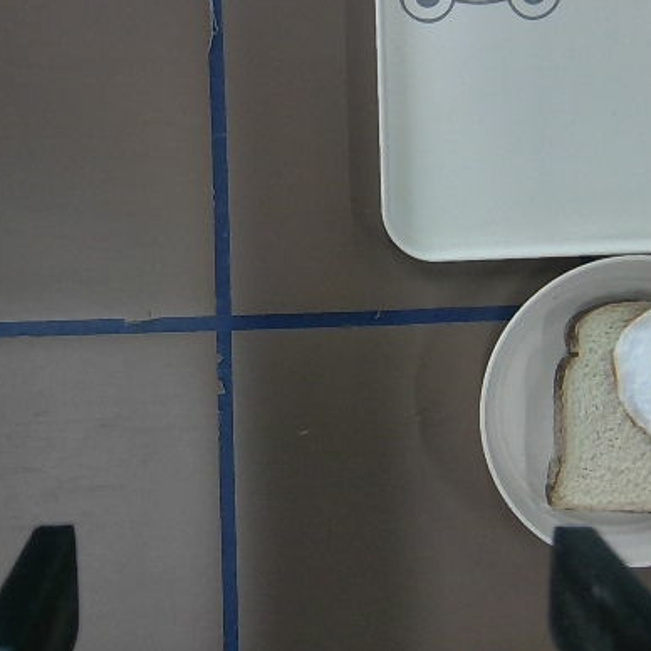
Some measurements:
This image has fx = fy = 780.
Which horizontal side of the bread at 606,465 does the robot's hand occupy in the photo?
A) right B) left
B
Can you tell me whether moving the gripper 50 cm forward would leave its fingertips short of the bread at 606,465?
A) Yes B) No
B
If the gripper moves right, does it get farther from the plate at 517,385?
A) No B) Yes
A
